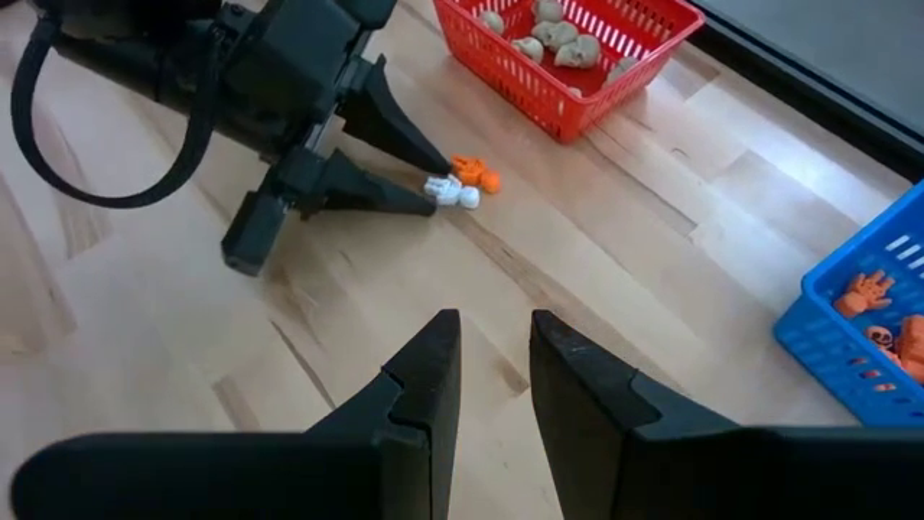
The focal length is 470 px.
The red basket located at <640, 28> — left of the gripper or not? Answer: no
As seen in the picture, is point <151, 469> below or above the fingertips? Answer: Point <151, 469> appears below the fingertips in the picture.
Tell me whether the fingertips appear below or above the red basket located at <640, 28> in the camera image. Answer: The fingertips appear below the red basket located at <640, 28> in the camera image.
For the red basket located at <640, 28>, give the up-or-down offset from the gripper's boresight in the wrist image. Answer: In the gripper frame, the vertical correction needed to align with the red basket located at <640, 28> is 9.0 centimeters up.
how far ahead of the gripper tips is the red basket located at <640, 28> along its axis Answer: The remaining forward travel before the fingers are even with the red basket located at <640, 28> is 26.1 centimeters.
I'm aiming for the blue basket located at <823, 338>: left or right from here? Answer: To grasp the blue basket located at <823, 338>, the jaws have to slide right.
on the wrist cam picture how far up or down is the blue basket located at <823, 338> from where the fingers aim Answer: In the end effector frame, the vertical misalignment between the approach axis and the blue basket located at <823, 338> is 5.7 centimeters down.
